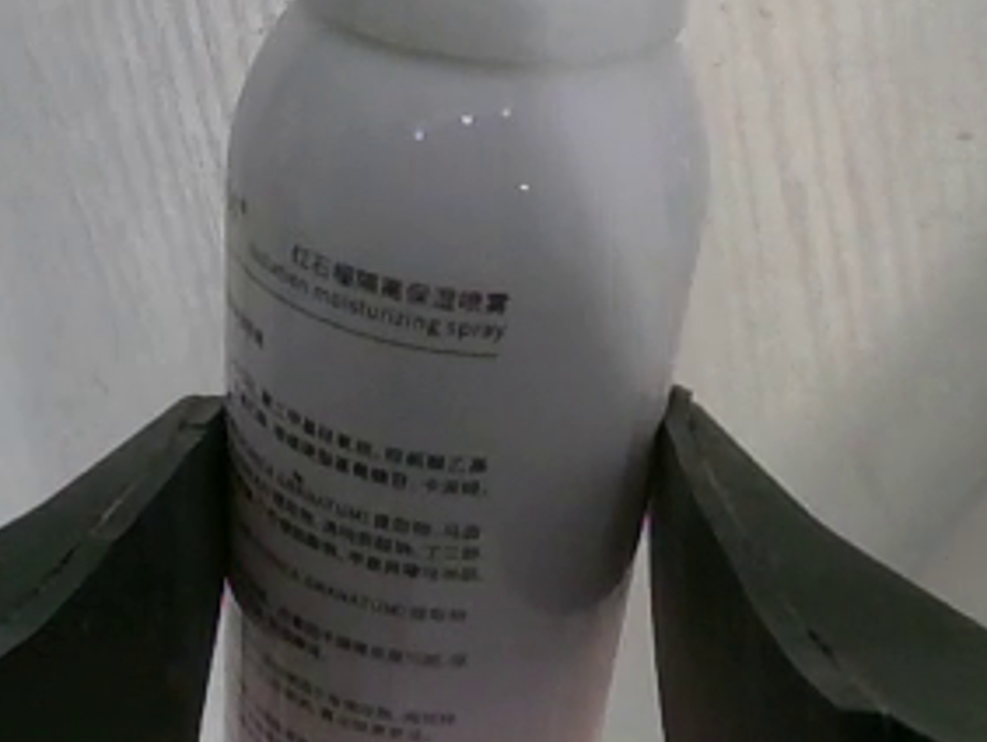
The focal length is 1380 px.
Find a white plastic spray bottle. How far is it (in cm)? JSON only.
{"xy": [470, 187], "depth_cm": 10.6}
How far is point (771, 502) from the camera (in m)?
0.109
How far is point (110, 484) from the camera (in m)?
0.112
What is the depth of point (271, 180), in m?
0.113
